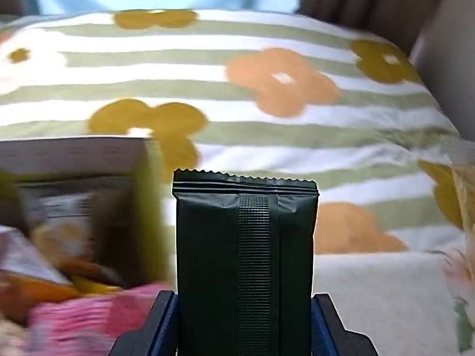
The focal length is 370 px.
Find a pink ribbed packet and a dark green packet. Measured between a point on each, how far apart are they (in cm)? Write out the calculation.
Pink ribbed packet: pixel (80, 327), depth ≈ 19.1 cm
Dark green packet: pixel (245, 297), depth ≈ 11.5 cm
Gap in the image plane ≈ 10.5 cm
Depth gap = 19.1 - 11.5 = 7.6 cm
Distance = sqrt(gap in the image plane^2 + depth gap^2) = sqrt(10.5^2 + 7.6^2) = 13.0 cm
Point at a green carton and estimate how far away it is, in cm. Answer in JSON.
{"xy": [7, 262], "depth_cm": 23.8}
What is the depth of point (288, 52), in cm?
96.1
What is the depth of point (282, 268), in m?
0.116
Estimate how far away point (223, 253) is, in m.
0.118
